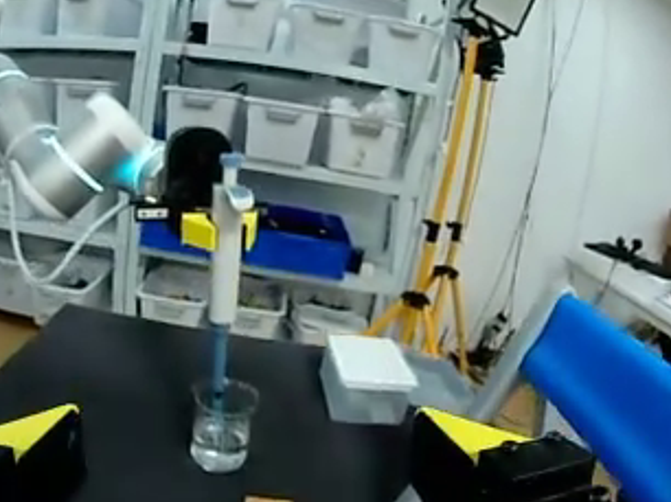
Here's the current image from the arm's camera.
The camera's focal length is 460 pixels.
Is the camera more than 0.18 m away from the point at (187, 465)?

Yep

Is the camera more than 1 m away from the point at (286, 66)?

Yep

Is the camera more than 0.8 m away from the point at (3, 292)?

Yep

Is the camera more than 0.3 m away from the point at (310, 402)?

Yep

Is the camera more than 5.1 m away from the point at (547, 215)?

Nope

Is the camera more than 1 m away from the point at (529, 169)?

Yep

